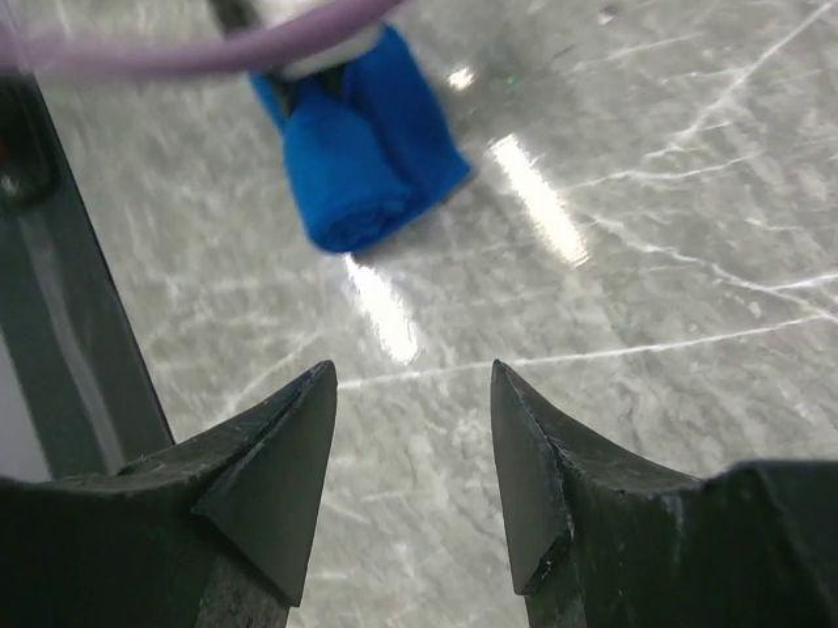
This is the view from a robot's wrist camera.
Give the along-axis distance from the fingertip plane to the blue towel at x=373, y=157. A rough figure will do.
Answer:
19 centimetres.
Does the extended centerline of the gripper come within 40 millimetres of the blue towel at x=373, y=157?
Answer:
No.
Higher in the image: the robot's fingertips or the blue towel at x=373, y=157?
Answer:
The blue towel at x=373, y=157.
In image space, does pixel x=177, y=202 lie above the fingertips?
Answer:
Yes.
